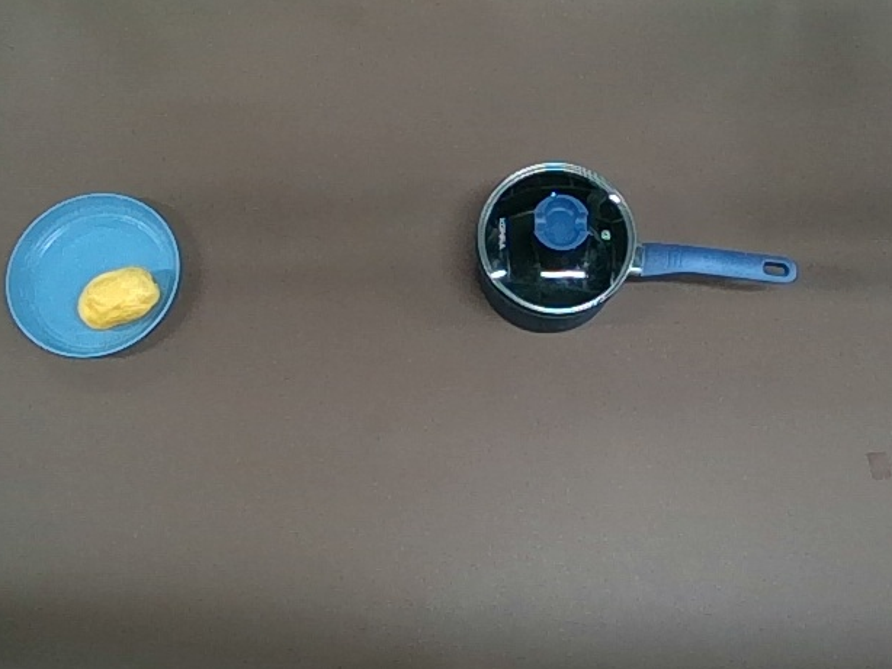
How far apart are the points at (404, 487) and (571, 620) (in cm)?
22.2
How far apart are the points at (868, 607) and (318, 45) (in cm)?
90.6
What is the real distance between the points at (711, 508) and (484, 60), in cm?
60.4
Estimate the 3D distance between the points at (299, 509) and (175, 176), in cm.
43.2
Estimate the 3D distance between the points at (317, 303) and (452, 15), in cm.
41.3
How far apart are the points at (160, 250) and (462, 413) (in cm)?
40.1
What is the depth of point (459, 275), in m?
1.108
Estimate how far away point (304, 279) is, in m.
1.109
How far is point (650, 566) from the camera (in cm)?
100.8
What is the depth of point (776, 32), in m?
1.213
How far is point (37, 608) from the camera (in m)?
0.992
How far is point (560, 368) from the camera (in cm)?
107.9
